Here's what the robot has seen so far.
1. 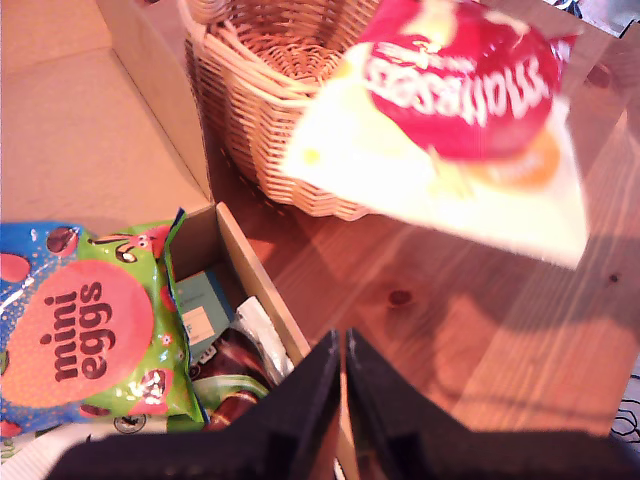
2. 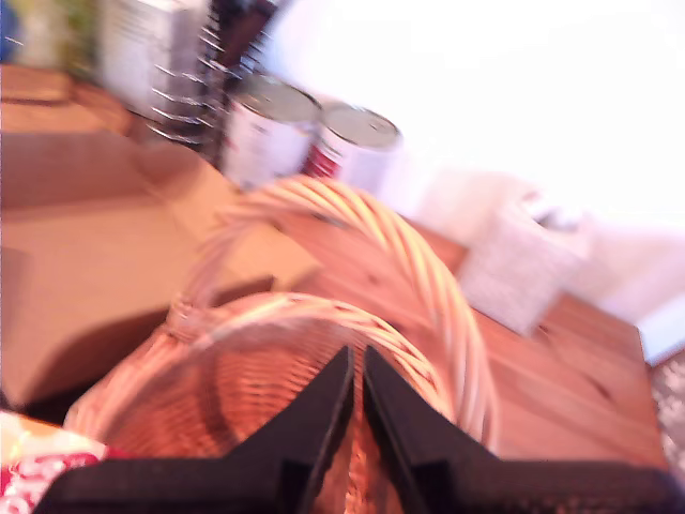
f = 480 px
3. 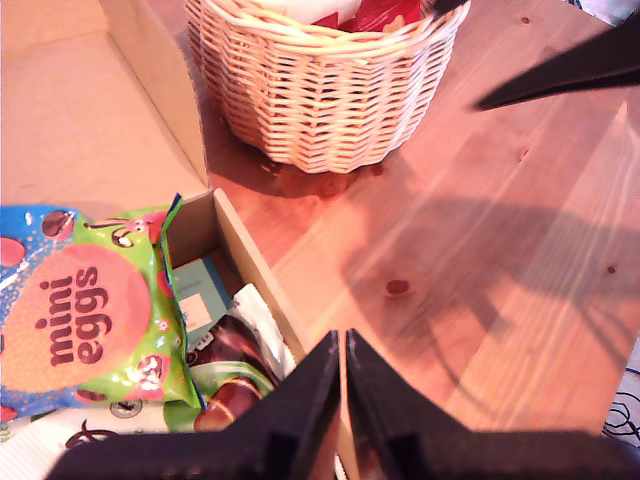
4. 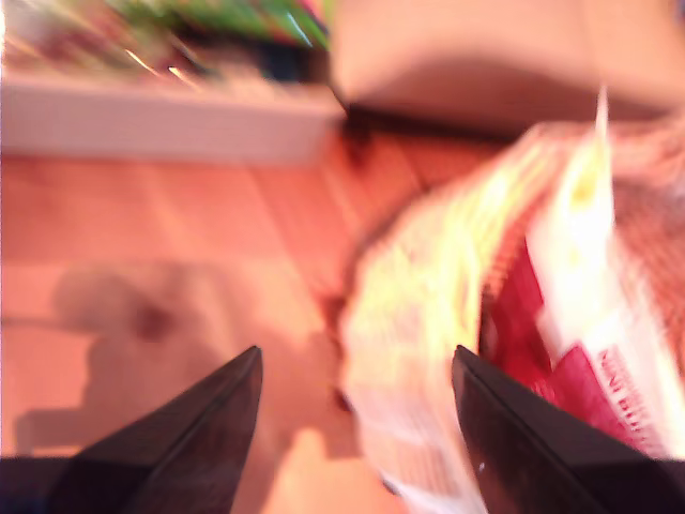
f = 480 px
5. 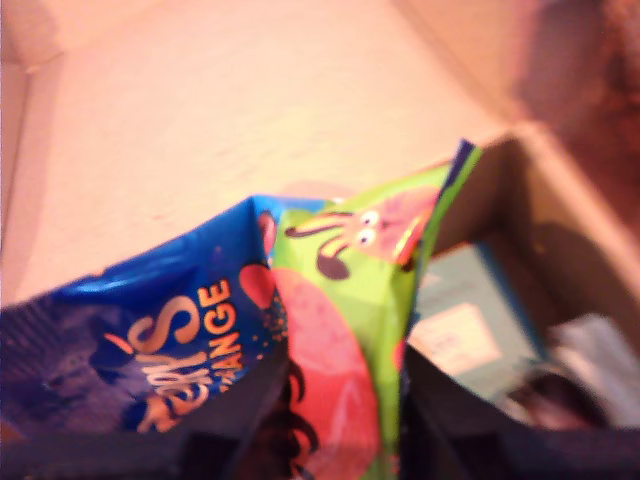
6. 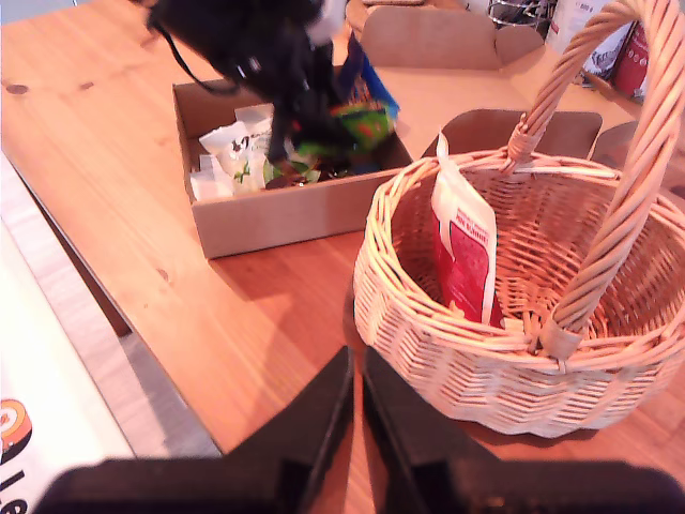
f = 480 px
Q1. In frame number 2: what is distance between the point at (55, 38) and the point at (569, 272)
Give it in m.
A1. about 0.653 metres

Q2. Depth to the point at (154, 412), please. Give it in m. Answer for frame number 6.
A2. about 1.169 metres

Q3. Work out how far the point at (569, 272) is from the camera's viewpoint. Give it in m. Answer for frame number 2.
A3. about 0.496 metres

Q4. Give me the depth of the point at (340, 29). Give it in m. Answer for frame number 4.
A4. about 0.234 metres

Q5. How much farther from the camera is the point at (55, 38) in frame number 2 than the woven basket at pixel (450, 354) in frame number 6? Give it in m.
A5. 0.317 metres

